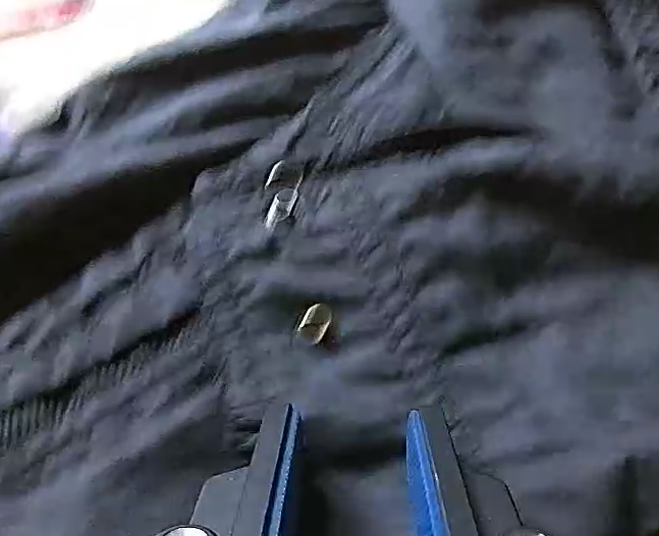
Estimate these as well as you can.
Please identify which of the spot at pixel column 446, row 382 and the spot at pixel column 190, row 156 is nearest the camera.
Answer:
spot at pixel column 446, row 382
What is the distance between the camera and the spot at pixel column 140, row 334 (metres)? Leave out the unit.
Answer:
0.11
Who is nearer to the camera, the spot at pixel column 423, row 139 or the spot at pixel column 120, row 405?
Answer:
spot at pixel column 120, row 405
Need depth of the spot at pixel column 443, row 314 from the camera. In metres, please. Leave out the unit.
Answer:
0.11
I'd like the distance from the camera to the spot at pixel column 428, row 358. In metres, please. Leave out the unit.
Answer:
0.11
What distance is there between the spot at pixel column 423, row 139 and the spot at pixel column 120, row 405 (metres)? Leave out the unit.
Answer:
0.08
